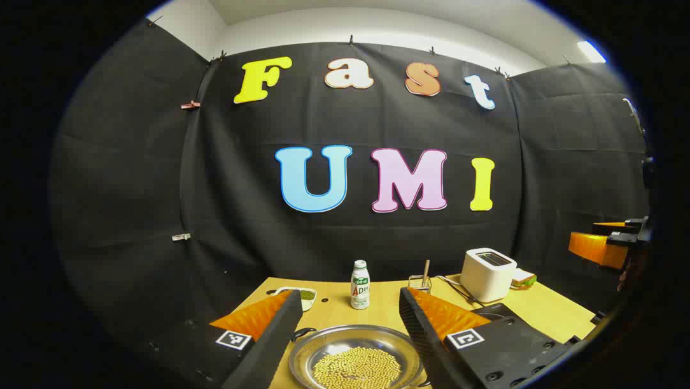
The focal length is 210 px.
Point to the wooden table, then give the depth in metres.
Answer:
[328, 312], 0.560 metres

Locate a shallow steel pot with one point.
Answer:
(354,363)

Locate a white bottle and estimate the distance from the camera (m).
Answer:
(359, 286), 0.581 m

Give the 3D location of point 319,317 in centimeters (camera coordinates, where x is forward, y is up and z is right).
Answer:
(53.1, -44.0, -8.3)

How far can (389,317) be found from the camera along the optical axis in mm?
515

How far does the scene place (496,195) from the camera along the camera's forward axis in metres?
0.840

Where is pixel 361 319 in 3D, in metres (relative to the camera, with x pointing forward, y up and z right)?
(0.518, -0.438, 0.048)

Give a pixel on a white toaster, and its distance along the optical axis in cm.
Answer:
(487, 273), 48.2 cm

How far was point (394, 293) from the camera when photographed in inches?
26.50

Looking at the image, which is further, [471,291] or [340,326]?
[471,291]

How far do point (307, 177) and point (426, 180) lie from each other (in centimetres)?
53.1

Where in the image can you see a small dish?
(303, 296)

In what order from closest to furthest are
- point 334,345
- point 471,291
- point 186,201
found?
point 334,345, point 471,291, point 186,201

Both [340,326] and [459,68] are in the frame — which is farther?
[459,68]

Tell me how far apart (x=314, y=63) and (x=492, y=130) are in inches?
40.15

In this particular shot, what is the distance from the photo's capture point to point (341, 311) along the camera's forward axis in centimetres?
57.0

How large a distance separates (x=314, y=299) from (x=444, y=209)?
27.44 inches

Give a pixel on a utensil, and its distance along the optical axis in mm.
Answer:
(426, 269), 636 mm

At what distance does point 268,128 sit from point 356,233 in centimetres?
67.1

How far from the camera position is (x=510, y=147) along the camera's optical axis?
0.831 meters

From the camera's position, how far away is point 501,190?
83.9cm

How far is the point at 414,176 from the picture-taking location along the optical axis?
86.7cm

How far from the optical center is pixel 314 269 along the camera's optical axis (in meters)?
0.861
